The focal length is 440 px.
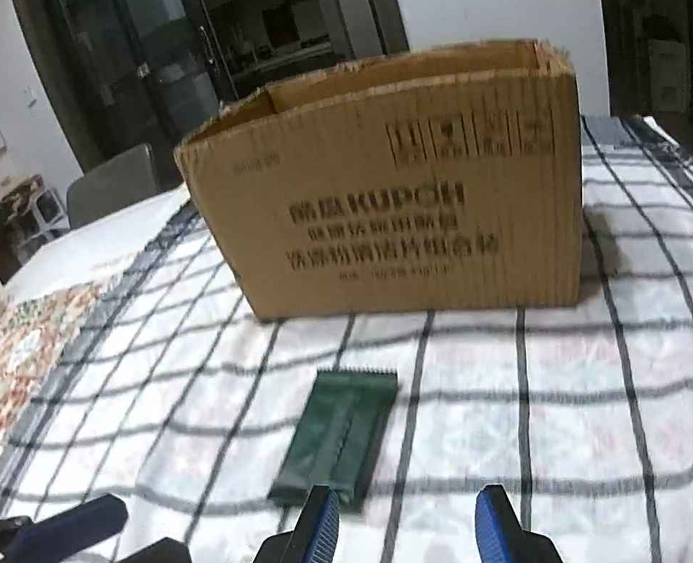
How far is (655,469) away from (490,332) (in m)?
0.13

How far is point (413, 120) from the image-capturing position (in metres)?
0.21

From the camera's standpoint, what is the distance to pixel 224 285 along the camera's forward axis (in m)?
0.42

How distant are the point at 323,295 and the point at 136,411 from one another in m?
0.17

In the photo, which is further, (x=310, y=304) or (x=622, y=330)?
(x=310, y=304)

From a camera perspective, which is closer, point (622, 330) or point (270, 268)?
point (622, 330)

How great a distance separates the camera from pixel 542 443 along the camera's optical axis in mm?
189

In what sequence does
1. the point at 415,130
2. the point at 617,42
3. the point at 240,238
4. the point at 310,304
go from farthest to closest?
the point at 617,42
the point at 310,304
the point at 240,238
the point at 415,130

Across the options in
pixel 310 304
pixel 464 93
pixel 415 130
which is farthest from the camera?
pixel 310 304

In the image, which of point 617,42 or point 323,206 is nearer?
point 323,206

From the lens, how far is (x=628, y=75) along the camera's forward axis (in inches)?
102.14

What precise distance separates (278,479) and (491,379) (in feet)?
0.42

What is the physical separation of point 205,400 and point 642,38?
11.716ft

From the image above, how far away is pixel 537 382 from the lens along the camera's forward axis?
0.718 feet

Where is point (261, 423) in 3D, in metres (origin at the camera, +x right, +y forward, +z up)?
(-0.053, 0.258, -0.084)

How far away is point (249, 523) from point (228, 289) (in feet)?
0.80

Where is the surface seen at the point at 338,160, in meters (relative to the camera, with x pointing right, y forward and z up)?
(-0.006, 0.236, 0.066)

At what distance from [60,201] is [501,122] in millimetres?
2432

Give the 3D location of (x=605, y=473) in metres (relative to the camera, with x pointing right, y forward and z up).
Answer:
(0.118, 0.163, -0.084)

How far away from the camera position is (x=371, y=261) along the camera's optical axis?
27.5cm

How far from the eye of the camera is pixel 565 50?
3.599ft

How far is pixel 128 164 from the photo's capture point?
899 millimetres

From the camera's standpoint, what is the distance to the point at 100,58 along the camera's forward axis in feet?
5.21
